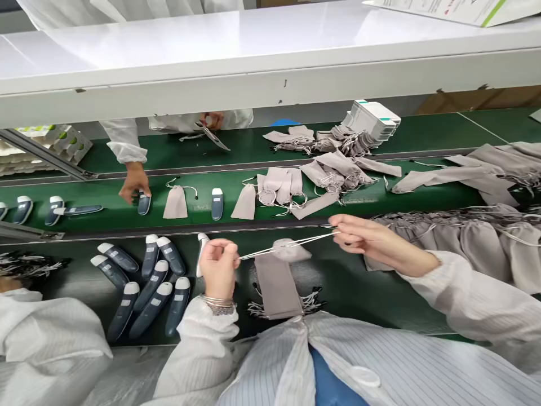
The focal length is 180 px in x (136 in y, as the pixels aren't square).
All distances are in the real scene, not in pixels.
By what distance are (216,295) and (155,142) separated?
3.363 feet

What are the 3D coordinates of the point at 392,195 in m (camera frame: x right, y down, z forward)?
(0.444, -0.034, 0.702)

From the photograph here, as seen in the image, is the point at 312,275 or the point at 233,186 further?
the point at 233,186

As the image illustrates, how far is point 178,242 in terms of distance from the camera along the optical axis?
0.519 metres

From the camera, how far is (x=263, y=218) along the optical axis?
0.616 m

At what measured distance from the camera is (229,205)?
2.107 ft

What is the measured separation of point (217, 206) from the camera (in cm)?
61.8

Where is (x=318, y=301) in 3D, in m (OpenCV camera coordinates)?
(0.119, 0.330, 0.461)

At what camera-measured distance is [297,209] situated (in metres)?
0.606

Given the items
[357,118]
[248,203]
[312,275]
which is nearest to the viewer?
[312,275]

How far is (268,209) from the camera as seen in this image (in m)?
0.626

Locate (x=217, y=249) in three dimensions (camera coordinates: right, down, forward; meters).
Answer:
(-0.105, 0.122, 0.342)

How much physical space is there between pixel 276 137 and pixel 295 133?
8.9 cm

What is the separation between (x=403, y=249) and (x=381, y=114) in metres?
0.764

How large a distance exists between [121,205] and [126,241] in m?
0.190

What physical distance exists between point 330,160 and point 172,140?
2.675ft

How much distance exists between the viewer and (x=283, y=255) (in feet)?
1.056

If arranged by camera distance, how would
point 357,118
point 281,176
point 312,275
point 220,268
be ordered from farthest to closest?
1. point 357,118
2. point 281,176
3. point 312,275
4. point 220,268

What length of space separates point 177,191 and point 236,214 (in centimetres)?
26.2

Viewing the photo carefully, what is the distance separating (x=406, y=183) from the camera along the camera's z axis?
0.679 m

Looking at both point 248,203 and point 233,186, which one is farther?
point 233,186

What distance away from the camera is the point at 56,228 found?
1.841 ft

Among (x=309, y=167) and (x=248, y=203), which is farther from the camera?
(x=309, y=167)
